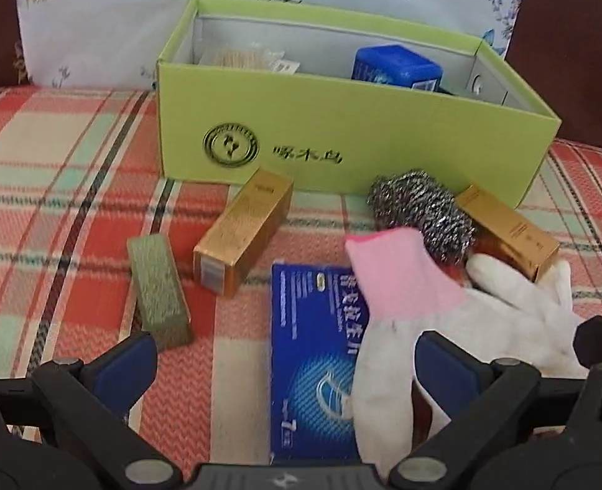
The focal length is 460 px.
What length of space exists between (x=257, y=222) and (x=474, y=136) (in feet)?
0.526

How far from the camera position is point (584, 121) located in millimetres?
474

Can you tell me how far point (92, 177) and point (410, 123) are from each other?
0.219 meters

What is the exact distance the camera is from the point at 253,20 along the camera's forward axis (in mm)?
375

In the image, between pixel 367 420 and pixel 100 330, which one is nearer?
pixel 367 420

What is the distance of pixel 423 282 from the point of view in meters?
0.241

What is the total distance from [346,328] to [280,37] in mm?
281

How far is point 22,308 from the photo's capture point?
0.719 ft

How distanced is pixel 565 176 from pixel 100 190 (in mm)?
419

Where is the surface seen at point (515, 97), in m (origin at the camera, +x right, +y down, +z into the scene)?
(0.180, -0.121, 0.342)

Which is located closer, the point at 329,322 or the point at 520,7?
the point at 329,322

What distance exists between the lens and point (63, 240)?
0.841 feet

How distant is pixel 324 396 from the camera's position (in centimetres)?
20.1

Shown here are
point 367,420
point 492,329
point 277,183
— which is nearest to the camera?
point 367,420

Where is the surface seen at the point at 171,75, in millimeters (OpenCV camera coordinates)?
(-76, -99, 252)

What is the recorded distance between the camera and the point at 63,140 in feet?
1.066

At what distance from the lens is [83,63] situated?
1.275 ft

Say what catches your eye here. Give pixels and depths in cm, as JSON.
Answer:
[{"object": "scourer", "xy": [420, 210], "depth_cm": 28.2}, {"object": "box", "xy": [340, 138], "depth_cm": 29.3}]
